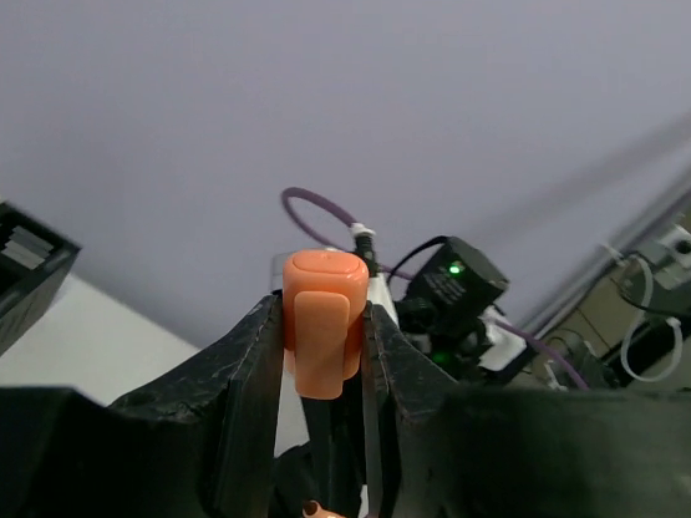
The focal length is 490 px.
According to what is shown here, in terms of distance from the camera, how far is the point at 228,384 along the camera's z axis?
8.3 centimetres

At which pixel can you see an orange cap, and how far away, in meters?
[324, 315], 0.131 meters

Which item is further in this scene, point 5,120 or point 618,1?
point 5,120

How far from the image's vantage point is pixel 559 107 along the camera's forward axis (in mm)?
691

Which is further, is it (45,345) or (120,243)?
(120,243)

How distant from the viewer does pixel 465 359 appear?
39.6 cm

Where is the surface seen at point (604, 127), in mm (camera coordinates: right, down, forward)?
(373, -189, 701)

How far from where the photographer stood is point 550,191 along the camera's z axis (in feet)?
2.44

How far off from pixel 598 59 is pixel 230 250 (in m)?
0.61

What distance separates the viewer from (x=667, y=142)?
2.328ft

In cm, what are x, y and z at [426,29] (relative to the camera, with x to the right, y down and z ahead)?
(10.8, -30.8, 65.2)

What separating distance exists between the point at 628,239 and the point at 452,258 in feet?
1.79

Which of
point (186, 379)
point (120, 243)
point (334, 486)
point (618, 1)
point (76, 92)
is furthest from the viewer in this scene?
point (120, 243)

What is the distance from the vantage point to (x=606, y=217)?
75.9 centimetres

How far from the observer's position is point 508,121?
701 mm

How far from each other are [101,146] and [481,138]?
56.4 centimetres

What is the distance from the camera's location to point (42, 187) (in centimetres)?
75.2

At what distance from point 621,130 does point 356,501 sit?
66.6cm
